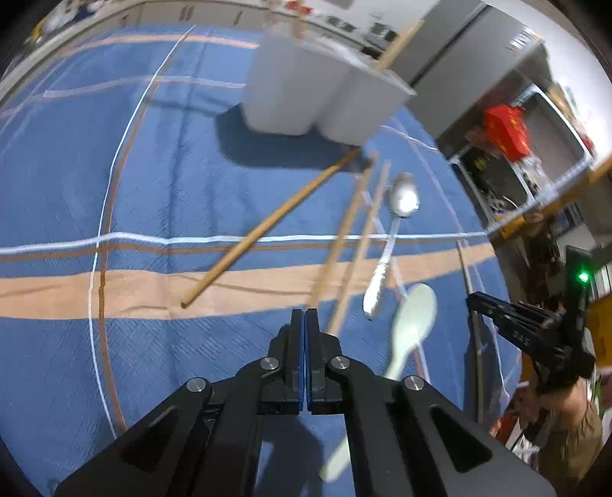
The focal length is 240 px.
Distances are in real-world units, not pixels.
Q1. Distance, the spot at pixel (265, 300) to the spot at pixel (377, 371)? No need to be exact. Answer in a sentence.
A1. The spot at pixel (265, 300) and the spot at pixel (377, 371) sit about 9 centimetres from each other.

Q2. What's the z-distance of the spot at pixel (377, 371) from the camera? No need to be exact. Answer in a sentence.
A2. The spot at pixel (377, 371) lies at roughly 14 centimetres from the camera.

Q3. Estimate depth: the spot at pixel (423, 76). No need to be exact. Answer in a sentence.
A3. The range from the camera to the spot at pixel (423, 76) is 113 centimetres.

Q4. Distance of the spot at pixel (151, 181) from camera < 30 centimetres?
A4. yep

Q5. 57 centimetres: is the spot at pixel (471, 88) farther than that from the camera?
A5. yep

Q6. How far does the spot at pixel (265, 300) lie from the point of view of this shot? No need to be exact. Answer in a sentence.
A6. From where the picture was taken, the spot at pixel (265, 300) is about 13 centimetres away.

